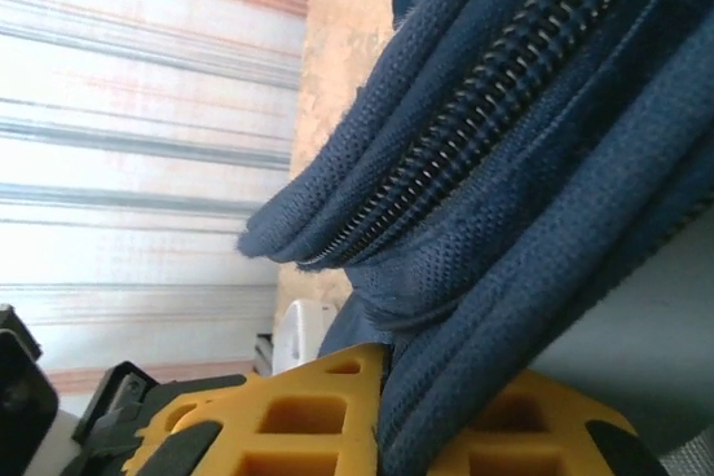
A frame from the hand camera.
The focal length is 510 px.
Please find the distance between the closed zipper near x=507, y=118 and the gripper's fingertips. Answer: 5.3 cm
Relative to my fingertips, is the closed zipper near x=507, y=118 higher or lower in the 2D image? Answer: higher
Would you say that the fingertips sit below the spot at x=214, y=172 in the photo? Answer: yes
